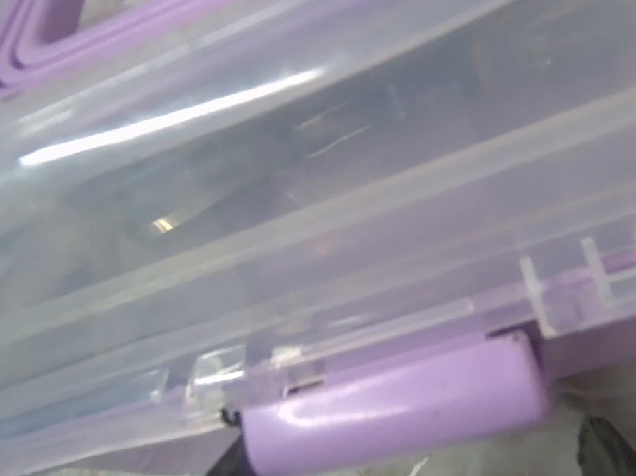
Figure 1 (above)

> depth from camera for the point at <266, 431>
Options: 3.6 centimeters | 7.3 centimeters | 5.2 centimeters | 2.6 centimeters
7.3 centimeters
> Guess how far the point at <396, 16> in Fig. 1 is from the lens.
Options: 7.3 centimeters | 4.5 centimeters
7.3 centimeters
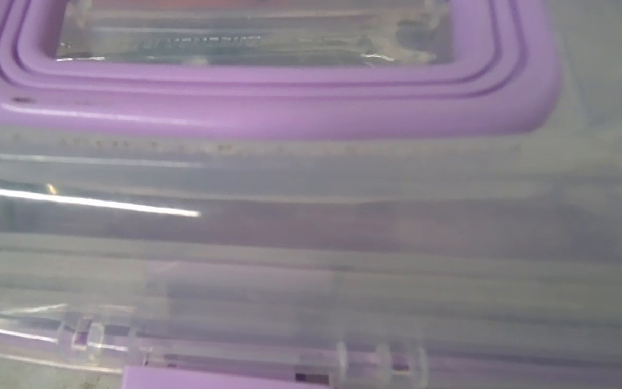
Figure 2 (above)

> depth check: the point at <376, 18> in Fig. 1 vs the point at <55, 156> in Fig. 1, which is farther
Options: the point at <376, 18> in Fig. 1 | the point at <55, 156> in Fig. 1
the point at <55, 156> in Fig. 1
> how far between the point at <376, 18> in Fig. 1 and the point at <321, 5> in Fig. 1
1.0 centimeters
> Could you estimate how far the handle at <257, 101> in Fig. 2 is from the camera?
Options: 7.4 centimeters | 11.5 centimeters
7.4 centimeters
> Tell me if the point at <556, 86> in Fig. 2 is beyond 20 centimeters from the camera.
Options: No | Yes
No
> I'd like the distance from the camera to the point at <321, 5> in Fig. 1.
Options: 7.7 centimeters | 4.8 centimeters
7.7 centimeters
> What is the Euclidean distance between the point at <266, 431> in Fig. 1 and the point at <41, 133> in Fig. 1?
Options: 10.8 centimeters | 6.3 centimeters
6.3 centimeters
